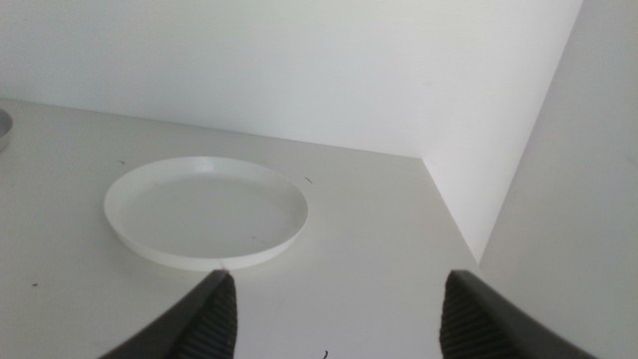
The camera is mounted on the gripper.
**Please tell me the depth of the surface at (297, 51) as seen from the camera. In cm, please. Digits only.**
59.0

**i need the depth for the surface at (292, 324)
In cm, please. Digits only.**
33.1

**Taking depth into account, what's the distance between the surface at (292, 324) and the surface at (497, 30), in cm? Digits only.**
46.3

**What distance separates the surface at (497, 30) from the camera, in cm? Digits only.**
58.3

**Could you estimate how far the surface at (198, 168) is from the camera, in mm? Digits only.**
508

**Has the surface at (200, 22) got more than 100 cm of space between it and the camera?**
Nope.

